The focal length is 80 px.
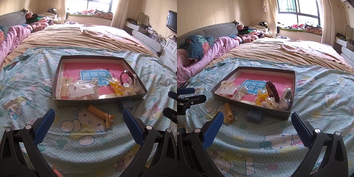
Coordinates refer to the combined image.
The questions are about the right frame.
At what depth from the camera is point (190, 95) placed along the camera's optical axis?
0.313 m

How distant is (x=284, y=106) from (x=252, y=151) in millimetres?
149

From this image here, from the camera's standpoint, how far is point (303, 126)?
7.9 cm

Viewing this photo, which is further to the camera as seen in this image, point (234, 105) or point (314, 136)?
point (234, 105)

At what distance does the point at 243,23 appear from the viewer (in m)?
2.057

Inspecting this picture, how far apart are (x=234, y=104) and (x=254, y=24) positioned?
3028 millimetres

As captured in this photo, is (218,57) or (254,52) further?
(218,57)

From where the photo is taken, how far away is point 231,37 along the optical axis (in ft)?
3.688

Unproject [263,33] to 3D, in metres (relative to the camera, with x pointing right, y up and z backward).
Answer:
(-0.021, 1.520, -1.975)

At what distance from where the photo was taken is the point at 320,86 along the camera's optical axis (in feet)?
1.010

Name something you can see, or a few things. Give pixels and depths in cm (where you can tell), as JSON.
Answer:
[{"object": "small blue box", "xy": [255, 115], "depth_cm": 21.9}, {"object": "orange spiral hair tie", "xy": [228, 111]}, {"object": "blue pillow", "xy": [198, 44], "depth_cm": 45.8}, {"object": "shallow grey box", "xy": [293, 76]}, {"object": "dark red watch", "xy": [272, 91], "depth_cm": 24.0}]

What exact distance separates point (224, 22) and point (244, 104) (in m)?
2.355

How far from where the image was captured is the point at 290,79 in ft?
1.221

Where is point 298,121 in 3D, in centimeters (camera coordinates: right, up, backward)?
(4.1, -4.0, -9.2)

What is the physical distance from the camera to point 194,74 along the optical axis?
493mm

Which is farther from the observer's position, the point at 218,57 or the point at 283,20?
the point at 283,20

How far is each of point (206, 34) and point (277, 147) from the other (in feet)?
6.181
